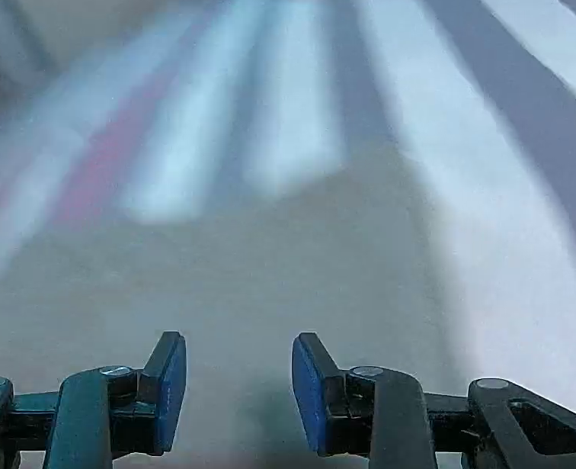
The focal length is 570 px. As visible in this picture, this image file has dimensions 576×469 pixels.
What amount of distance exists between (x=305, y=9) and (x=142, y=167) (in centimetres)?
30.5

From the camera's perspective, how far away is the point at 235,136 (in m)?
0.41

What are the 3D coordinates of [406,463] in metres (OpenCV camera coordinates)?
(0.016, 0.030, 0.068)

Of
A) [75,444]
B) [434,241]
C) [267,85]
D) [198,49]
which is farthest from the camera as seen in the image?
[198,49]

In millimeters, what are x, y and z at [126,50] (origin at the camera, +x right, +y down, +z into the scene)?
(-279, -320, 926)

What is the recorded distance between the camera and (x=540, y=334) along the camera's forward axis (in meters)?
0.18

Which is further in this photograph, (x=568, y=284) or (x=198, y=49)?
(x=198, y=49)

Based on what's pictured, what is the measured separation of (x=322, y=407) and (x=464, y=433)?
0.083 ft

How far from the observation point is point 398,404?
85mm

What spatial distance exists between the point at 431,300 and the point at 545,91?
0.516ft

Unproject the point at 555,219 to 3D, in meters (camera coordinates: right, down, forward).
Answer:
(0.112, -0.005, 0.218)

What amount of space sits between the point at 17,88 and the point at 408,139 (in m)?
1.20

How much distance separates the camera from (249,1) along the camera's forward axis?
2.562 ft

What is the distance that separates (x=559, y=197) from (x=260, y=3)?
2.007ft

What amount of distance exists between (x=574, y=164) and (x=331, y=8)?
412 millimetres

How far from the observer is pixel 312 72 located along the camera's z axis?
17.73 inches

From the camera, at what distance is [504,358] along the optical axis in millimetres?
182

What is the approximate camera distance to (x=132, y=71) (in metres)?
0.74

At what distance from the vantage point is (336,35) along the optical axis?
0.50m

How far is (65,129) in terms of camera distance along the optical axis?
0.67m

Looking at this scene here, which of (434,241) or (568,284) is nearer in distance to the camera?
(568,284)

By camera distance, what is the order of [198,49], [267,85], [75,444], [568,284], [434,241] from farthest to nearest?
[198,49], [267,85], [434,241], [568,284], [75,444]

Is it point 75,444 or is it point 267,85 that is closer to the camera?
point 75,444
